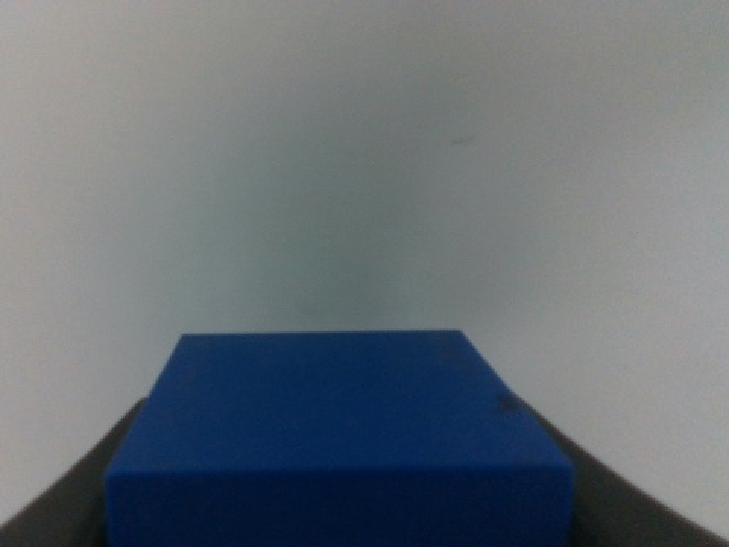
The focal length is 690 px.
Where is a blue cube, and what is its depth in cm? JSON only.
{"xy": [339, 442], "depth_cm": 9.0}
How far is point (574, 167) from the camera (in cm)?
17.0
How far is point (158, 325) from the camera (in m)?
0.172
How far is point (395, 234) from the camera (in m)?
0.171
